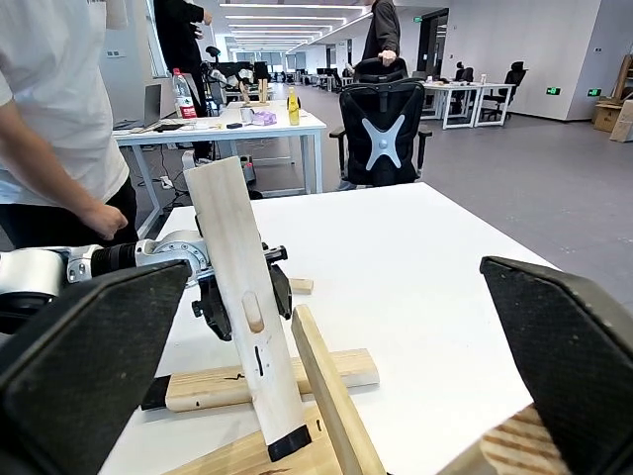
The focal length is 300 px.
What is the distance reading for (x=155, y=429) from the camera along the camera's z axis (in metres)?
0.289

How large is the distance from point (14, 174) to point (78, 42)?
281mm

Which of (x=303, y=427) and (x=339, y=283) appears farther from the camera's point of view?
(x=339, y=283)

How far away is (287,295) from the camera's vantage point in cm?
26.1

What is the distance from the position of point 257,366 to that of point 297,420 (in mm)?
55

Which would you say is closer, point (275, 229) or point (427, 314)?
point (427, 314)

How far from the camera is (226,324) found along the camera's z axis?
24.0 cm

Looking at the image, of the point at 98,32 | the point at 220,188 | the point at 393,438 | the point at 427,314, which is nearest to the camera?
the point at 220,188

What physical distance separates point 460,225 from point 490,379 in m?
0.369

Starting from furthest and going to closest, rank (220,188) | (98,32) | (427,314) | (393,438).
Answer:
(98,32) → (427,314) → (393,438) → (220,188)

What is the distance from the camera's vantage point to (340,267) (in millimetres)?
513

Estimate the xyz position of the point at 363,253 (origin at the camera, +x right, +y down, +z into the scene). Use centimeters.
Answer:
(6.3, 0.5, 54.6)

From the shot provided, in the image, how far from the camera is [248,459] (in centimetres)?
24.5

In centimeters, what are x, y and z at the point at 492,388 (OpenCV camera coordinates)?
(17.0, 14.4, 31.5)

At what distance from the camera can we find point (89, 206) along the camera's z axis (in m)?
0.642

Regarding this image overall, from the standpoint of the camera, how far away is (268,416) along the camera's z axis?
0.754 ft

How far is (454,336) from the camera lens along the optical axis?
1.231 feet

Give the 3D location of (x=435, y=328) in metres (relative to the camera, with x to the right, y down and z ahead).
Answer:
(0.138, 0.100, 0.390)

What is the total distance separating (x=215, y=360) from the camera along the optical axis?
362mm

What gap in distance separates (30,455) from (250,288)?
17.7 centimetres

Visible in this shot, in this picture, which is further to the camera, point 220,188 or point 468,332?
point 468,332

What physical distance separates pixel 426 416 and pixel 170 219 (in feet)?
2.312

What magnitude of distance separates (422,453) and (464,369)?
108 millimetres
